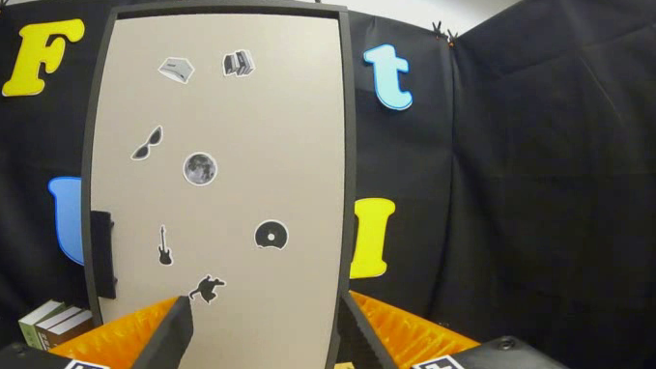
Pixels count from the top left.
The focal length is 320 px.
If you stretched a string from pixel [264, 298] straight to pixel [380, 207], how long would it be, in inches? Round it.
26 in

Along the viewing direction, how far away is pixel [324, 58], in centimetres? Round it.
40 cm

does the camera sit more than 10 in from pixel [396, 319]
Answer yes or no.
No

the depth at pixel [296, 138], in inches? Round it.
16 in

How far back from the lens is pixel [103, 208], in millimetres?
339 mm

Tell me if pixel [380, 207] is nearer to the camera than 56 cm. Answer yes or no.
No

